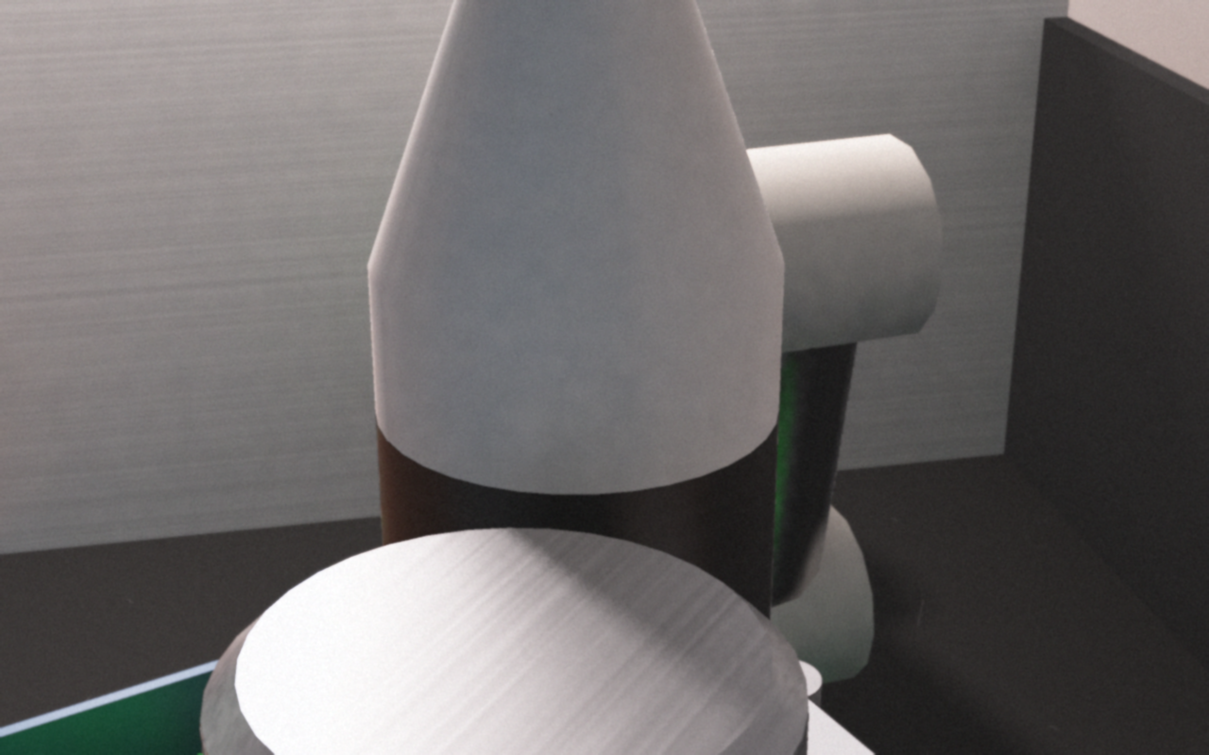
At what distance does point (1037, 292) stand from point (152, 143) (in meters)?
0.705

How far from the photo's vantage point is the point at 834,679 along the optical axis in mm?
1053

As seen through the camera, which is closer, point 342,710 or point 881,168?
point 342,710

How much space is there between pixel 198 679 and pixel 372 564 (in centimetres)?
72.3

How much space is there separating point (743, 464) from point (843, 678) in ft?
2.661

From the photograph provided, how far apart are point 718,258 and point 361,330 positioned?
123.1cm

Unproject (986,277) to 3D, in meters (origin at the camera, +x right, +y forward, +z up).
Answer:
(0.315, 1.568, 0.082)

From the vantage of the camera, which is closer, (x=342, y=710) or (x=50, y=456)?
(x=342, y=710)

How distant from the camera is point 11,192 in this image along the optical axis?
4.494ft

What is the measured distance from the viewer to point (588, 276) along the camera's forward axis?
0.812 ft

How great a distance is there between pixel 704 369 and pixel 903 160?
671 millimetres

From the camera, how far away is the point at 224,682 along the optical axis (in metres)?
0.205

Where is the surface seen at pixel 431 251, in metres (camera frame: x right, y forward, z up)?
(-0.023, 0.255, 0.017)

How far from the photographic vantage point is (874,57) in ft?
4.825

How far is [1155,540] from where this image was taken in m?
1.381

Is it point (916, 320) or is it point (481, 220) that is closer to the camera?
point (481, 220)

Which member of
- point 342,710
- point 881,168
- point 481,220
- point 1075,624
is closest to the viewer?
point 342,710

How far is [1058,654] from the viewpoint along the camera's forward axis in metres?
1.343

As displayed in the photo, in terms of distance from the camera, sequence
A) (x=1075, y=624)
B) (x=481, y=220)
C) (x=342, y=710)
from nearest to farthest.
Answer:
(x=342, y=710) → (x=481, y=220) → (x=1075, y=624)

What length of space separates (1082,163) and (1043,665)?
0.385 metres

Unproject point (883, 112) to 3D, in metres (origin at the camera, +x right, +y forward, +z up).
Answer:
(0.219, 1.491, 0.207)

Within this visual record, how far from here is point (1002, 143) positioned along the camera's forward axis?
152.3 centimetres

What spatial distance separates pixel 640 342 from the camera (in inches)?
9.83
